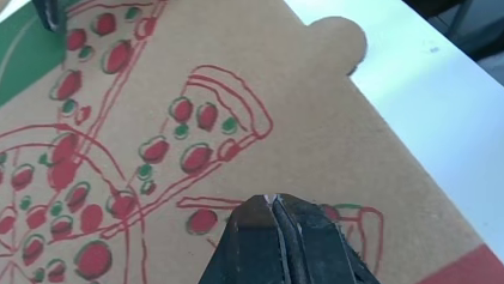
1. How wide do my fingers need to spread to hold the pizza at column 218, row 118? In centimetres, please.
It's about 3.7 centimetres across.
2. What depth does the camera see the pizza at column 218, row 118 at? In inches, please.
I'd say 5.0 inches.
